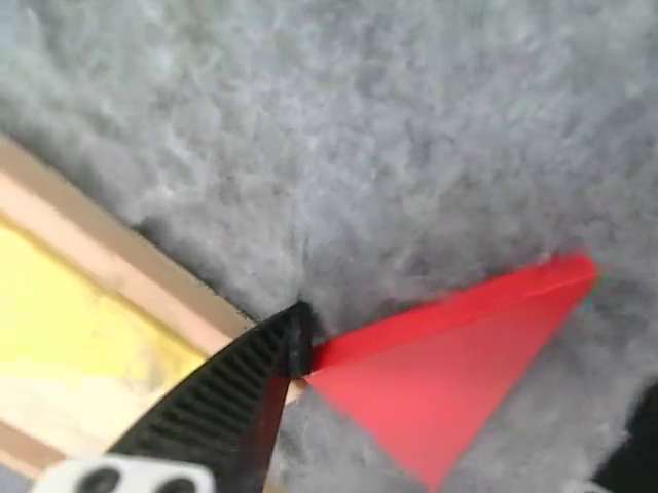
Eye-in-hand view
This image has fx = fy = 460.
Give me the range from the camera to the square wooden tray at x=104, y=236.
4.0 inches.
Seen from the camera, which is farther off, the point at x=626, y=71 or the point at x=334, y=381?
The point at x=334, y=381.
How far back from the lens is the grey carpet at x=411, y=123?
3.5 inches.
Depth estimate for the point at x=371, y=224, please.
4.0 inches.
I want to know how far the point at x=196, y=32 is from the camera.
3.3 inches.
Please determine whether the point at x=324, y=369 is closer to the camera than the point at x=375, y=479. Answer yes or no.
Yes.
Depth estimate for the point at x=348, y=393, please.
4.8 inches.
